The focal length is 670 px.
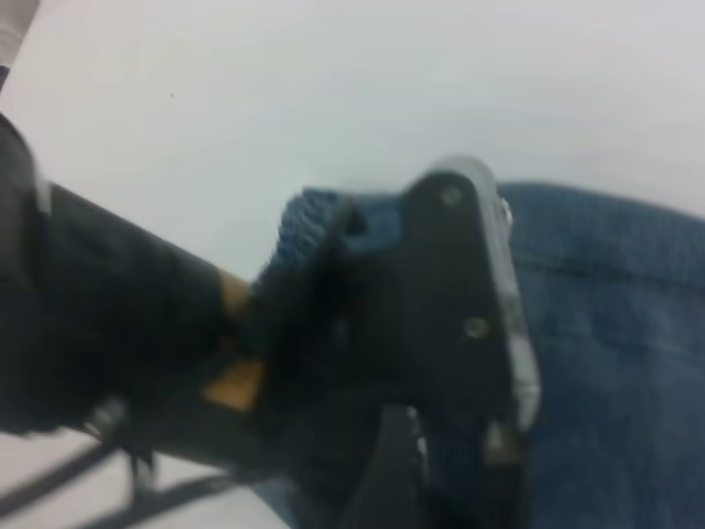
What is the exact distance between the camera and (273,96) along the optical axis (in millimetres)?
462

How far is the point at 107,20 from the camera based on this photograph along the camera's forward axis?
64.4 cm

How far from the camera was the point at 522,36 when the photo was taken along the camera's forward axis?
0.347m

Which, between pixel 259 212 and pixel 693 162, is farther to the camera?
pixel 259 212

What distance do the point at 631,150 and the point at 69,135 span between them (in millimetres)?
521

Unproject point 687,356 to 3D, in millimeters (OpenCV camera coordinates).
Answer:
(128, 32, 254)

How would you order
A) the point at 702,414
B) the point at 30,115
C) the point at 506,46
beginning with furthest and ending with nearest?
the point at 30,115 → the point at 506,46 → the point at 702,414

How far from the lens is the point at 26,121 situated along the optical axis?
2.311 ft

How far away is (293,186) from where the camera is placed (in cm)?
42.7

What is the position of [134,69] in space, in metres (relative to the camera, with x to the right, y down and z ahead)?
(-0.184, -0.175, 0.589)

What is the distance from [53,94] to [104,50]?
0.088m

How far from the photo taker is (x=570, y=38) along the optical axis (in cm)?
33.0

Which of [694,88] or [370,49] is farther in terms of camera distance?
[370,49]

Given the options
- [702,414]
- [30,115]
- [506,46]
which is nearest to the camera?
[702,414]

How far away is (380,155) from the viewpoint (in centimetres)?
38.8

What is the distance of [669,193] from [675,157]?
16 millimetres

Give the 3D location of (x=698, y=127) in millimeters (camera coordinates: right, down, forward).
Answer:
(147, -60, 281)

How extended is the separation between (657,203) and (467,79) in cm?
12.6

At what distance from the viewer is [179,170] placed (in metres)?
0.511

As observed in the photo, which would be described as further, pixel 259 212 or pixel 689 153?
pixel 259 212

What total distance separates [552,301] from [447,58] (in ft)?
0.521

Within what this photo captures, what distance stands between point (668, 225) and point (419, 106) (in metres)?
0.156

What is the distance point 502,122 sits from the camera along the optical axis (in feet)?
1.123
